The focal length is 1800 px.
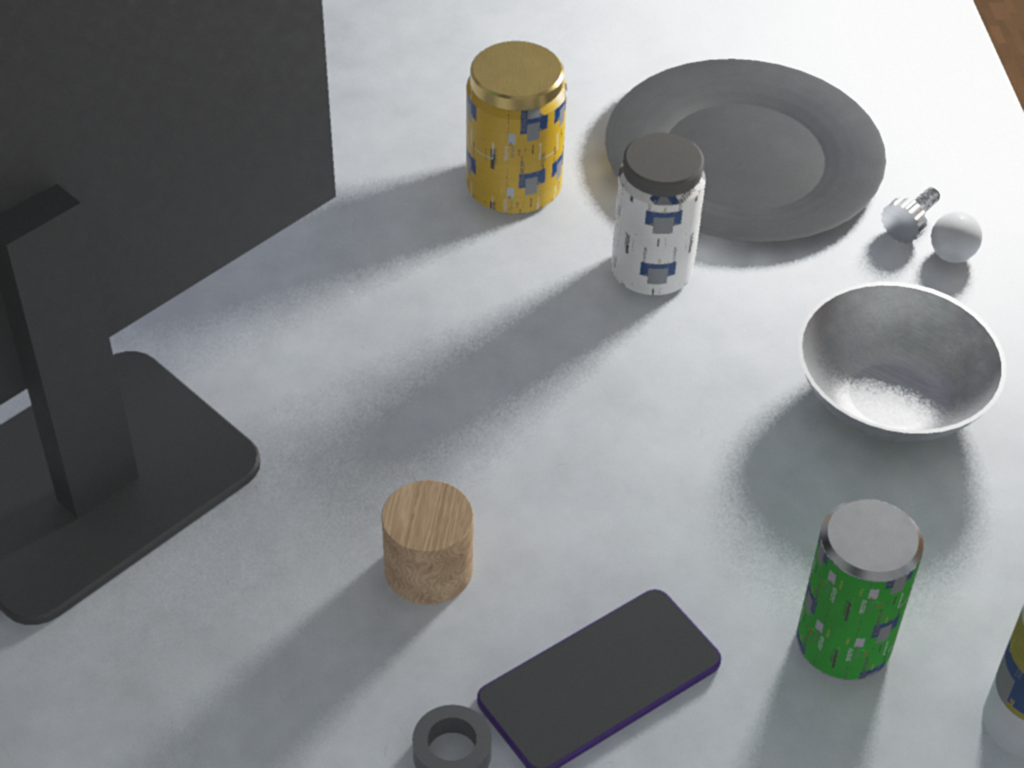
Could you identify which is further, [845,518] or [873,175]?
[873,175]

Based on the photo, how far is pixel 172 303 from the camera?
1452 mm

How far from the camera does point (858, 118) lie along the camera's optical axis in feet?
5.261

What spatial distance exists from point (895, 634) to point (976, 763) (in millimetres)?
98

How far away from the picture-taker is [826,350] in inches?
55.26

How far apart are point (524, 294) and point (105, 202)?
406 mm

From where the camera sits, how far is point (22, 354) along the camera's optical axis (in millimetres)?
1181

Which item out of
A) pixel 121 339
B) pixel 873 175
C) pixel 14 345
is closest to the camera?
pixel 14 345

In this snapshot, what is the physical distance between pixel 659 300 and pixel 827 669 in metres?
0.372

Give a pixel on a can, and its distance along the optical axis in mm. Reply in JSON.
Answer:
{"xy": [858, 588], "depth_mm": 1143}

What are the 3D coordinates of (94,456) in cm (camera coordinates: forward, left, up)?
(126.5, 29.4, -5.1)

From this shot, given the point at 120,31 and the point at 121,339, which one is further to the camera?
the point at 121,339

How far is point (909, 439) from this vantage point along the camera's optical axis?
4.341ft

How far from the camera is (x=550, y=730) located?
118.3 centimetres

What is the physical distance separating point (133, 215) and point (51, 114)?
119 mm

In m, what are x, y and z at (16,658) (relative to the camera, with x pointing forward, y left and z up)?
(1.222, 0.337, -0.187)

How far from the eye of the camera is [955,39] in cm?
170.8

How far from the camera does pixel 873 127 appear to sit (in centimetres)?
159.4

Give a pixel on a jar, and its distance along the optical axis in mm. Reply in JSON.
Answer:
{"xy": [515, 126], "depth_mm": 1453}
